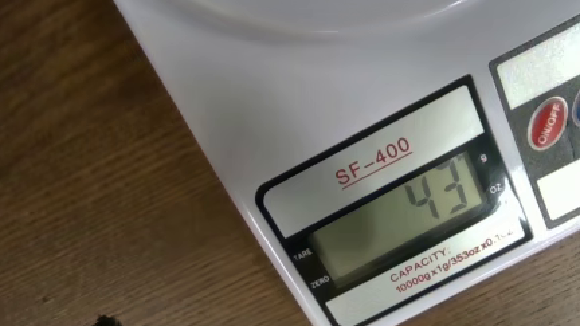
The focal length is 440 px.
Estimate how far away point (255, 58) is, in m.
0.11
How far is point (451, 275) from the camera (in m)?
0.14
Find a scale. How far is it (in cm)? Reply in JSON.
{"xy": [441, 102], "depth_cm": 11.9}
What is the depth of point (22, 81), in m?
0.13
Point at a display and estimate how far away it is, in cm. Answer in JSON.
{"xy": [441, 195], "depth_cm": 12.8}
